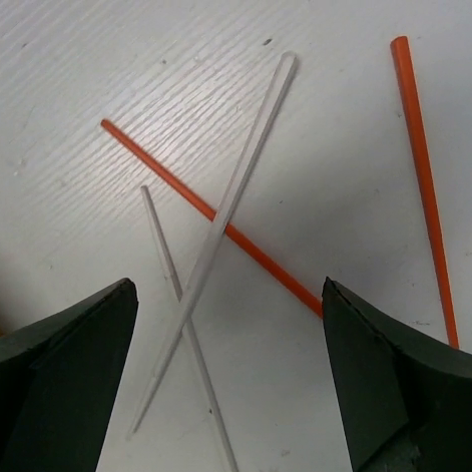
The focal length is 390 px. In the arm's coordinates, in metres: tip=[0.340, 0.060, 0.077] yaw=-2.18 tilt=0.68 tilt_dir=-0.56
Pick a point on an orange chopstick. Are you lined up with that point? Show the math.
Orange chopstick: pixel (400, 47)
Where the gripper would land if lowered vertically: (238, 252)
Offset right in the image ≈ 0.077 m
Offset up in the image ≈ 0.103 m
Image right, in the arm's axes = (cos(yaw), sin(yaw)) = (cos(-2.18), sin(-2.18)) = (-0.572, -0.820)
Image up, in the arm's axes = (-sin(yaw), cos(yaw)) = (0.820, -0.572)
Move = offset right × image right + offset up × image up = 0.077 × (-0.572, -0.820) + 0.103 × (0.820, -0.572) = (0.040, -0.122) m
New position = tip + move = (0.340, 0.060) + (0.040, -0.122) = (0.380, -0.062) m
Distance to move = √(0.040² + (-0.122)²) = 0.128 m
Lined up (within 0.02 m)? 0.128 ≥ 0.02, so no
